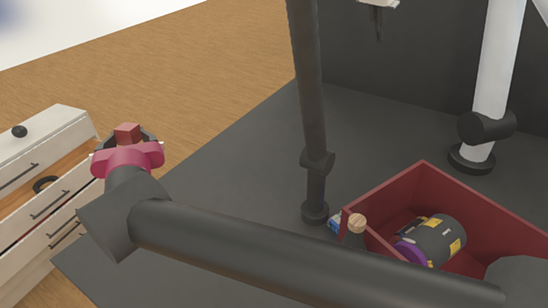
Question: Let me know the depth of the cube at (128, 134).
Answer: 53.8 centimeters.

Question: the depth at the jar at (432, 241)?
Answer: 62.2 centimeters.

Question: State how much farther from the camera the point at (55, 196) is than the point at (430, 257).
Answer: 78.2 centimeters.

Question: What's the distance from my viewpoint to the point at (144, 260)?
Answer: 78.2 centimeters.

Question: In this picture, how far from the camera is the point at (469, 241)?
Answer: 73.5 centimeters.

Question: Estimate how far from the lens the point at (337, 216) is.
Answer: 82.9 centimeters.

Question: Judging from the image, how far is the jar at (432, 241) from the cube at (128, 134)?
Answer: 59.3 centimeters.

Question: What's the z-distance of the point at (506, 253) from the camera?
Answer: 66.9 centimeters.

